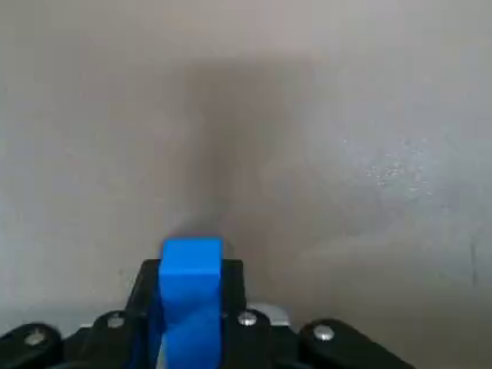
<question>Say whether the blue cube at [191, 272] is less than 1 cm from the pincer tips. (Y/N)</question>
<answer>N.</answer>
